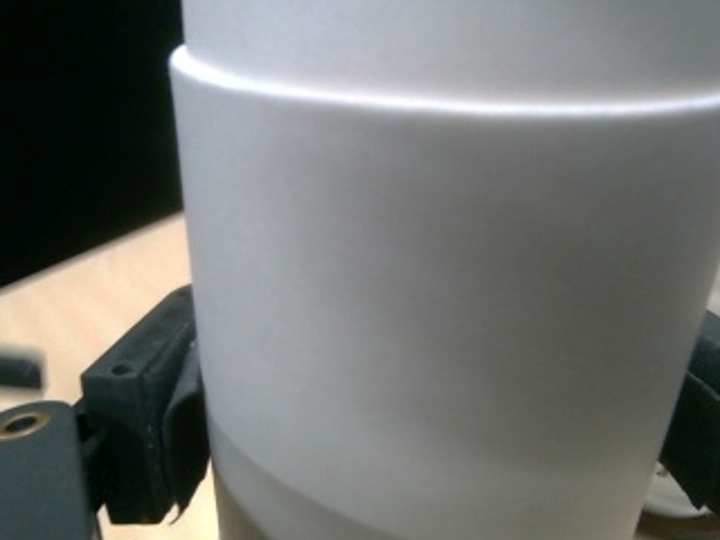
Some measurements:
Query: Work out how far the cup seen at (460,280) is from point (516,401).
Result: They're about 1.5cm apart.
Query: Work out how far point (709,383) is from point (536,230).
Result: They're about 5.1cm apart.
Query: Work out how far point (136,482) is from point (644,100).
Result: They're about 7.4cm apart.
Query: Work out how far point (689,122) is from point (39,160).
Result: They're about 73.1cm apart.
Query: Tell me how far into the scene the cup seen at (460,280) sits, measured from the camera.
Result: 4.4cm from the camera.
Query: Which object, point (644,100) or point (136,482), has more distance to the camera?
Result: Point (136,482), by depth.
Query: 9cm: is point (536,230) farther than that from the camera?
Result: No.
